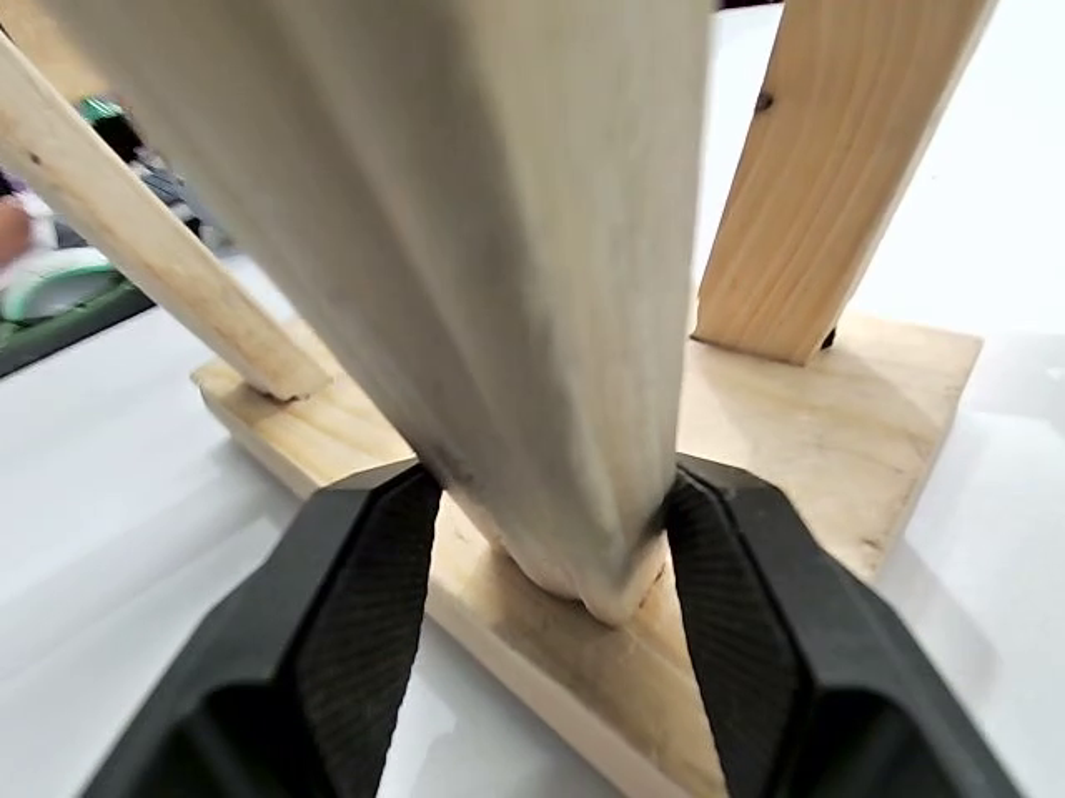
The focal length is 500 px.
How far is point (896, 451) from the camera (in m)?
0.126
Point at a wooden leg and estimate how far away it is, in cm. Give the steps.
Position in the image: (862, 73)
Opposite edges: (750, 127), (899, 194)
Size in the image = √((899 − 750)² + (194 − 127)²) = 163 px
Real size ≈ 4.0 cm
Depth = focal length × real size ÷ size in the image = 500 × 4.0 ÷ 163 = 12.3 cm
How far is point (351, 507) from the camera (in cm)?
7.0
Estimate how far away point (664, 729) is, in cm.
8.9
